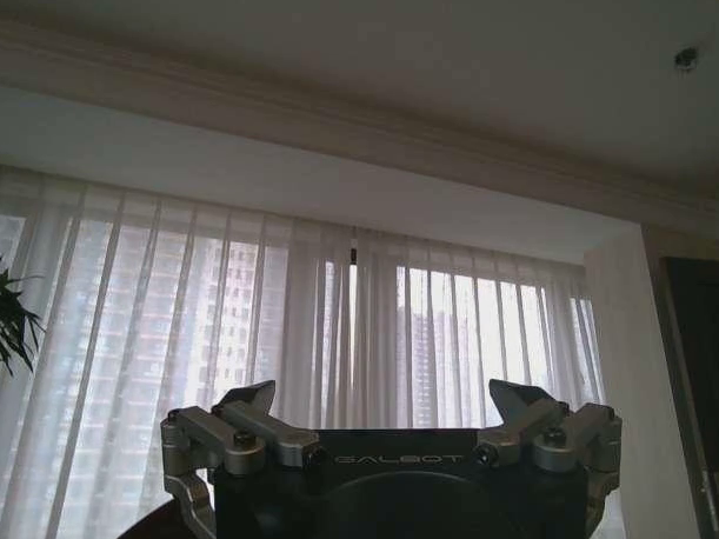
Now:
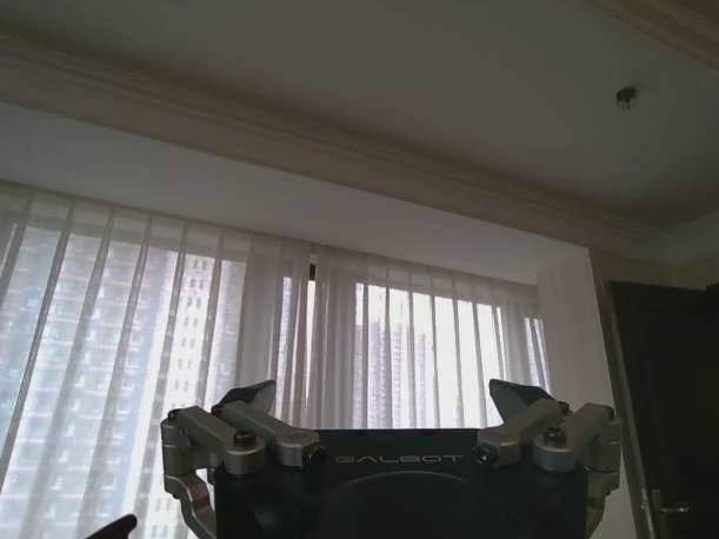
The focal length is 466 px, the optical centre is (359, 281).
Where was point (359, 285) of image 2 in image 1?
[400, 268]
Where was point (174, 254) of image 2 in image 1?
[219, 243]
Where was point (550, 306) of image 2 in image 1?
[598, 286]
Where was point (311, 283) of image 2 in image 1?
[352, 267]
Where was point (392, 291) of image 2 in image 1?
[433, 273]
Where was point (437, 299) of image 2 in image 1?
[479, 281]
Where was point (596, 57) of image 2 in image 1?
[653, 17]
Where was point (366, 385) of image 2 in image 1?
[410, 368]
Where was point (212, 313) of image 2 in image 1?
[256, 301]
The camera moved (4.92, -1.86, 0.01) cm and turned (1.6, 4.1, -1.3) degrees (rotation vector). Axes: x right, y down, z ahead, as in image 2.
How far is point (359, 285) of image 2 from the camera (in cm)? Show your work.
In image 1: (400, 268)
Lens distortion: small
Corrected for the turn = (400, 268) rotated by (-1.6, -4.1, 1.3) degrees = (367, 282)
Disparity in x = 367 - 359 = 8 px, too small to triangulate
Estimated depth ≈ 293.3 cm
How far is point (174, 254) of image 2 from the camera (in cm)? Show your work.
In image 1: (219, 243)
Lens distortion: small
Corrected for the turn = (219, 243) rotated by (-1.6, -4.1, 1.3) degrees = (183, 252)
Disparity in x = 183 - 174 = 9 px, too small to triangulate
Estimated depth ≈ 249.5 cm
